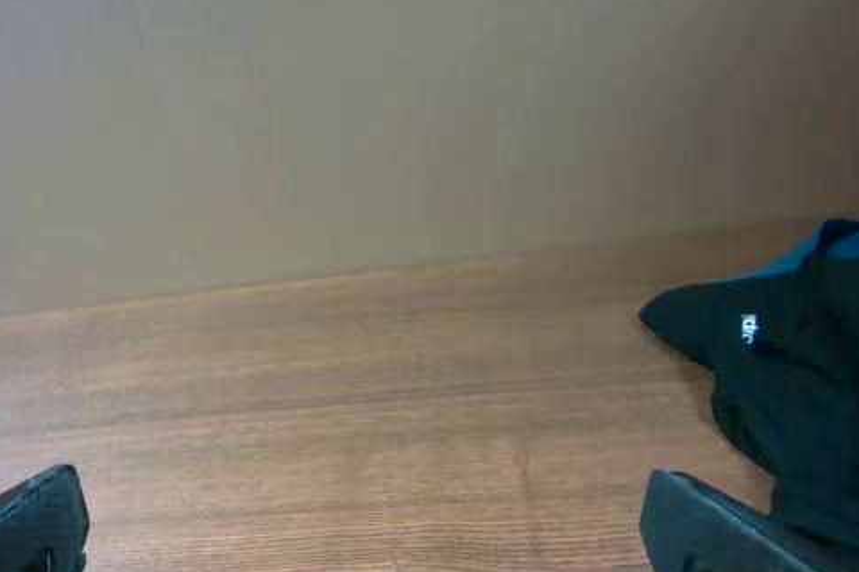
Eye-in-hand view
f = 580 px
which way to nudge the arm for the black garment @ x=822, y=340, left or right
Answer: right
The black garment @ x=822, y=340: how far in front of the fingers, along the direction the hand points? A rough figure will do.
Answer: around 25 cm
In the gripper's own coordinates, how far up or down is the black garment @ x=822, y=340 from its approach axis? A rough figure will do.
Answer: 11 cm down
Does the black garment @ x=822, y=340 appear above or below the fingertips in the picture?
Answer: above
